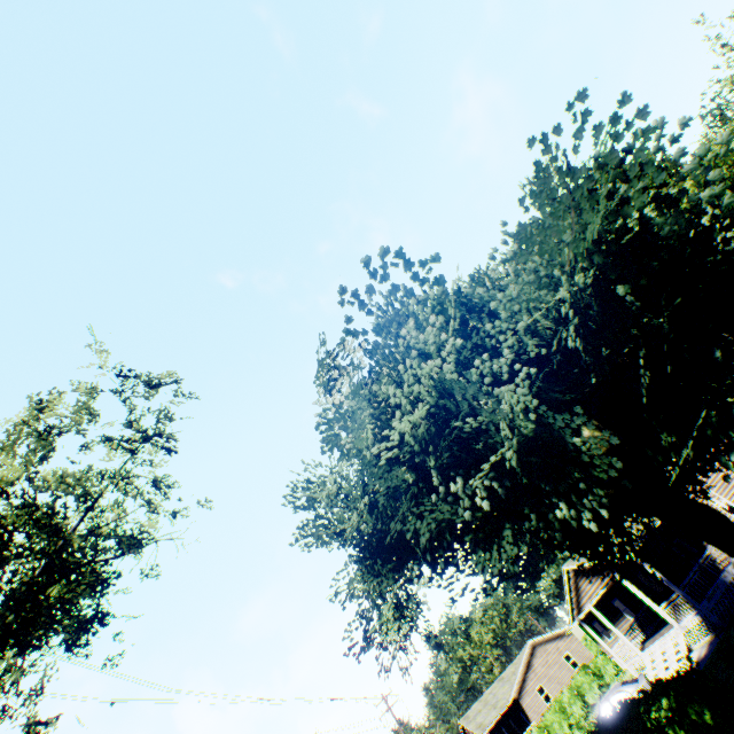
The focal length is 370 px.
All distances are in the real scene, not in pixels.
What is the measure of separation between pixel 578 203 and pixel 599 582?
2708 cm

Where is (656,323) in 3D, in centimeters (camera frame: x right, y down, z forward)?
(497, -74, 630)

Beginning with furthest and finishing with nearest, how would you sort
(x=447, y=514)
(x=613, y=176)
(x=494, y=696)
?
(x=494, y=696) > (x=447, y=514) > (x=613, y=176)

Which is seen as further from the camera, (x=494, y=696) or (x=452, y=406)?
(x=494, y=696)

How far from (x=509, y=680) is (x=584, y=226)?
55132 mm

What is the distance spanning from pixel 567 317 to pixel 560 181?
3.40 metres

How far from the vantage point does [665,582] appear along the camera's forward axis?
19625mm

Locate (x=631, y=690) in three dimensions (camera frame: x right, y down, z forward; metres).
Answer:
(12.80, 15.68, 17.77)

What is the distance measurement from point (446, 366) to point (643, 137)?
472 centimetres

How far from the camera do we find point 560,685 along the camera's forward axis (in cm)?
4034

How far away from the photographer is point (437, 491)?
922 centimetres

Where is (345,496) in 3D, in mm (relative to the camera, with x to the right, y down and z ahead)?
(-677, 4117, 11711)

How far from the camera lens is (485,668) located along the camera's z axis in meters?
73.4

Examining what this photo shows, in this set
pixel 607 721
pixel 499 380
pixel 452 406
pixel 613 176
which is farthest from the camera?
pixel 607 721

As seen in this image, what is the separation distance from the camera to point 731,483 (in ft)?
78.6

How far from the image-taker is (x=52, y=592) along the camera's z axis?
51.3 feet

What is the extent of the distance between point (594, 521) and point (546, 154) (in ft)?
35.3

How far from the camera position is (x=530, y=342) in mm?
7703

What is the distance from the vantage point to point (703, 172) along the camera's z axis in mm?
5211

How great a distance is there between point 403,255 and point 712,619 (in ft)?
79.2

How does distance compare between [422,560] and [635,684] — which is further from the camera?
[635,684]

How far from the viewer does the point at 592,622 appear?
109 ft

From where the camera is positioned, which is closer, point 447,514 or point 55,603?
point 447,514
